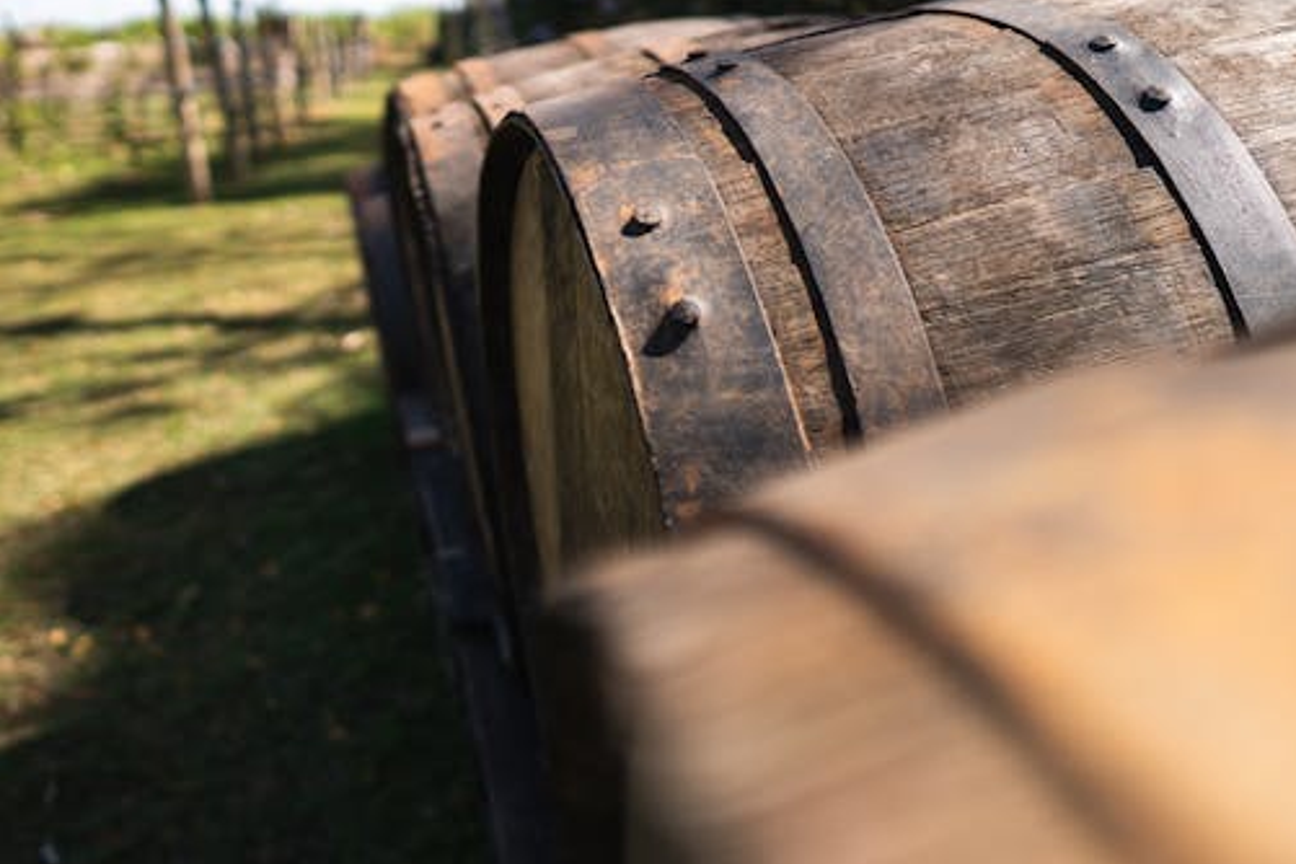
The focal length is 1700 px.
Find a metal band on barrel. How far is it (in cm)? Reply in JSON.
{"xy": [676, 293], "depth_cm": 109.4}
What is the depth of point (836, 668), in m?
0.579
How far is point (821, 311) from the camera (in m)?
1.088
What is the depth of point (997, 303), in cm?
109.3
